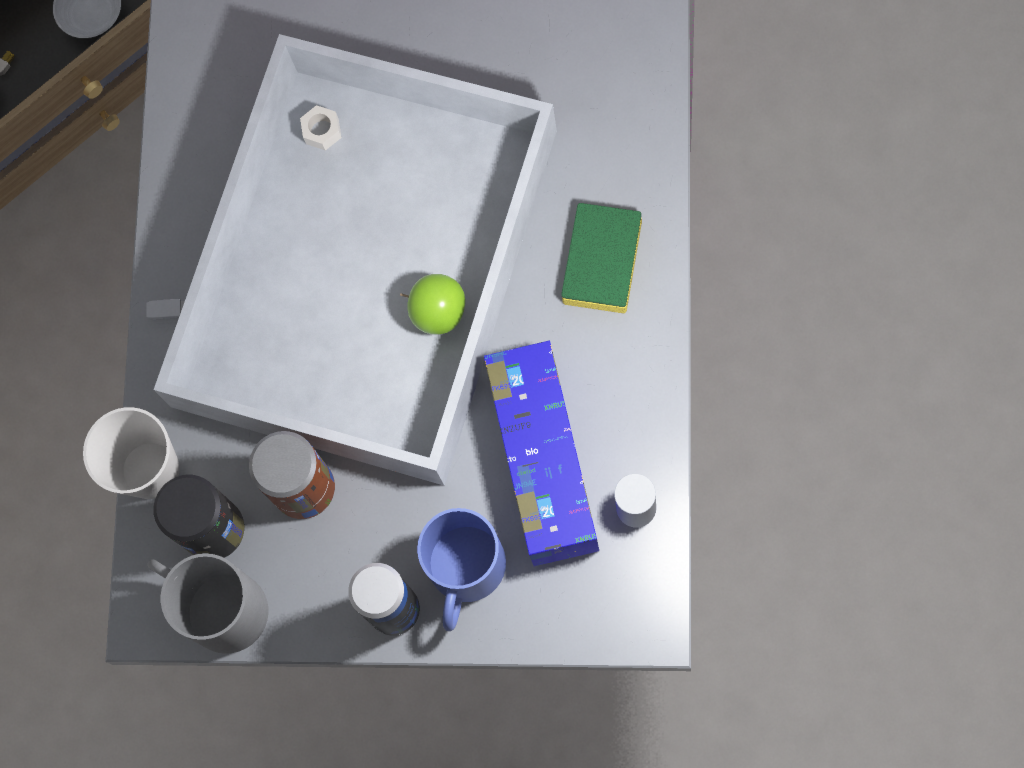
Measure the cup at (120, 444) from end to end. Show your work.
True size: about 9.4 cm
Endpoints: (97, 420), (161, 486)
Size in the image = sqrt((161 - 97)^2 + (486 - 420)^2) = 92 px
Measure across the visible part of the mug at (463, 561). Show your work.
True size: about 9.3 cm
Endpoints: (445, 511), (477, 599)
Size in the image = sqrt((477 - 445)^2 + (599 - 511)^2) = 94 px
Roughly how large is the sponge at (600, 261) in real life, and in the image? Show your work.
True size: about 10.8 cm
Endpoints: (593, 308), (610, 207)
Size in the image = sqrt((610 - 593)^2 + (308 - 207)^2) = 102 px
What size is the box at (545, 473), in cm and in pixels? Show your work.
True size: about 21.5 cm
Endpoints: (516, 348), (565, 558)
Size in the image = sqrt((565 - 516)^2 + (558 - 348)^2) = 216 px
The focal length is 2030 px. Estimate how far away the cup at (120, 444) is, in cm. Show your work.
Depth = focal length * true size / size in the image = 2030 * 9.4 / 92 = 207.4 cm
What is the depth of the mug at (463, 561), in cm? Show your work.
Depth = focal length * true size / size in the image = 2030 * 9.3 / 94 = 200.8 cm
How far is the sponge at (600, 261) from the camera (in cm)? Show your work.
Depth = focal length * true size / size in the image = 2030 * 10.8 / 102 = 214.9 cm
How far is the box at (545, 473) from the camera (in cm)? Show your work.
Depth = focal length * true size / size in the image = 2030 * 21.5 / 216 = 202.1 cm
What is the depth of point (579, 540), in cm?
197.6
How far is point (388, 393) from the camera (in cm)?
209.8
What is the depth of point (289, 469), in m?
1.963
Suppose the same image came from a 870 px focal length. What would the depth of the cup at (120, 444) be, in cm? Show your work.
Depth = focal length * true size / size in the image = 870 * 9.4 / 92 = 88.9 cm
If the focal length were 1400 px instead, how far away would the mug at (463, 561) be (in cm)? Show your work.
Depth = focal length * true size / size in the image = 1400 * 9.3 / 94 = 138.5 cm
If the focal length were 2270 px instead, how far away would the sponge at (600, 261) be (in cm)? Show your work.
Depth = focal length * true size / size in the image = 2270 * 10.8 / 102 = 240.4 cm
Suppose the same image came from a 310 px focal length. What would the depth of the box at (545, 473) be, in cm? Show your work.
Depth = focal length * true size / size in the image = 310 * 21.5 / 216 = 30.9 cm
